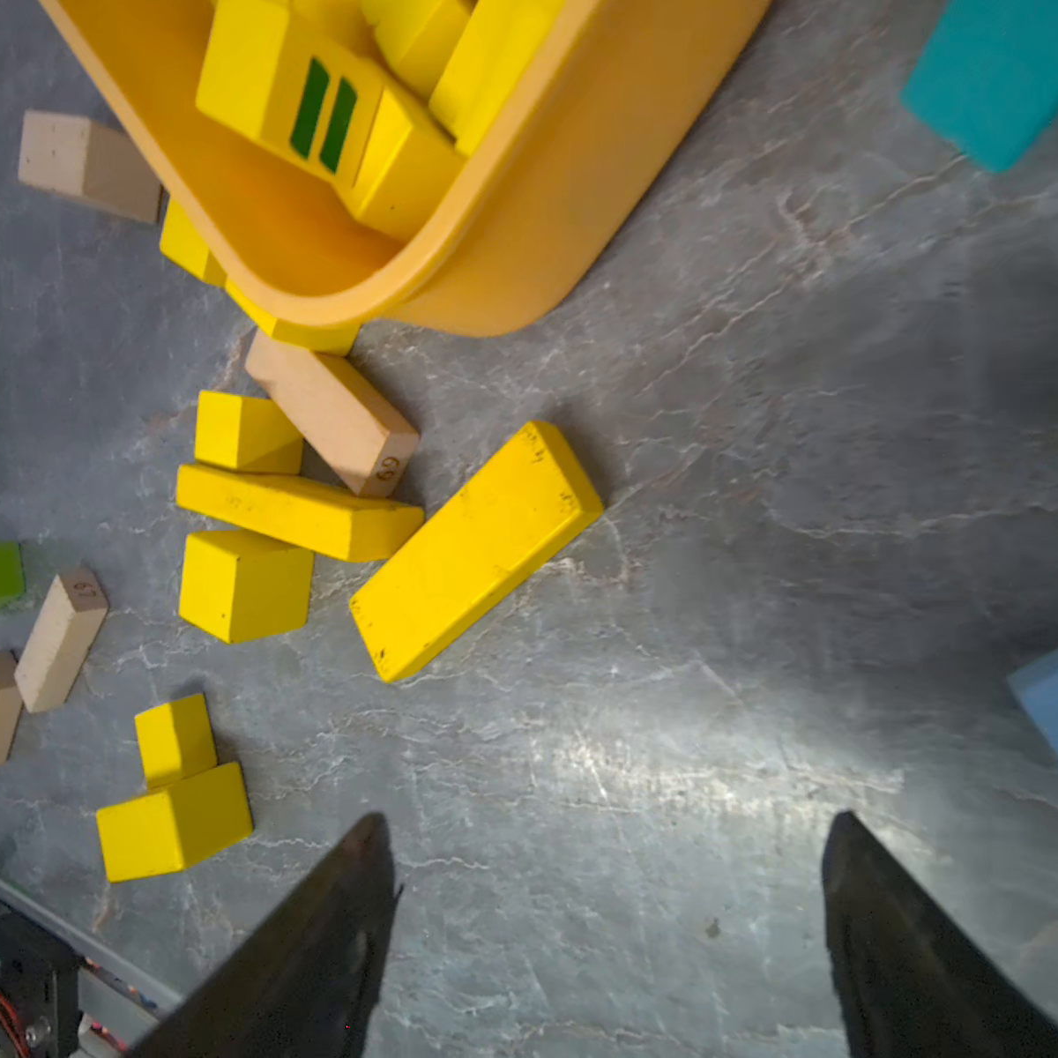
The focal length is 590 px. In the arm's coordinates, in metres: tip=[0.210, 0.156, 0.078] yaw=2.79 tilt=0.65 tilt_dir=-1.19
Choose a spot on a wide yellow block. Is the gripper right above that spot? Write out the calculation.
Wide yellow block: at (529, 504)
Spot straight below the gripper: (721, 722)
Offset right in the picture ≈ -0.050 m
Offset up in the picture ≈ 0.053 m
Picture right, in the arm's axes = (cos(yaw), sin(yaw)) = (cos(2.79), sin(2.79)) = (-0.939, 0.344)
Picture up, in the arm's axes = (-sin(yaw), cos(yaw)) = (-0.344, -0.939)
Move = offset right · picture right + offset up · picture up = -0.050 · (-0.939, 0.344) + 0.053 · (-0.344, -0.939) = (0.029, -0.067) m
Target = tip + move = (0.210, 0.156) + (0.029, -0.067) = (0.239, 0.089) m
Length of the move = √(0.029² + (-0.067)²) = 0.073 m
Lined up (within 0.02 m)? 0.073 ≥ 0.02, so no
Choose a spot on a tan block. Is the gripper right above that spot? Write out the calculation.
Tan block: at (353, 428)
Spot straight below the gripper: (721, 722)
Offset right in the picture ≈ -0.119 m
Offset up in the picture ≈ 0.077 m
Picture right, in the arm's axes = (cos(yaw), sin(yaw)) = (cos(2.79), sin(2.79)) = (-0.939, 0.344)
Picture up, in the arm's axes = (-sin(yaw), cos(yaw)) = (-0.344, -0.939)
Move = offset right · picture right + offset up · picture up = -0.119 · (-0.939, 0.344) + 0.077 · (-0.344, -0.939) = (0.085, -0.113) m
Target = tip + move = (0.210, 0.156) + (0.085, -0.113) = (0.295, 0.043) m
Length of the move = √(0.085² + (-0.113)²) = 0.141 m
Lined up (within 0.02 m)? 0.141 ≥ 0.02, so no
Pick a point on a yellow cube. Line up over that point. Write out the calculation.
Yellow cube: at (247, 578)
Spot straight below the gripper: (721, 722)
Offset right in the picture ≈ -0.160 m
Offset up in the picture ≈ 0.029 m
Picture right, in the arm's axes = (cos(yaw), sin(yaw)) = (cos(2.79), sin(2.79)) = (-0.939, 0.344)
Picture up, in the arm's axes = (-sin(yaw), cos(yaw)) = (-0.344, -0.939)
Move = offset right · picture right + offset up · picture up = -0.160 · (-0.939, 0.344) + 0.029 · (-0.344, -0.939) = (0.140, -0.082) m
Target = tip + move = (0.210, 0.156) + (0.140, -0.082) = (0.350, 0.074) m
Length of the move = √(0.140² + (-0.082)²) = 0.162 m
Lined up to begin with (within 0.02 m)? 0.162 ≥ 0.02, so no
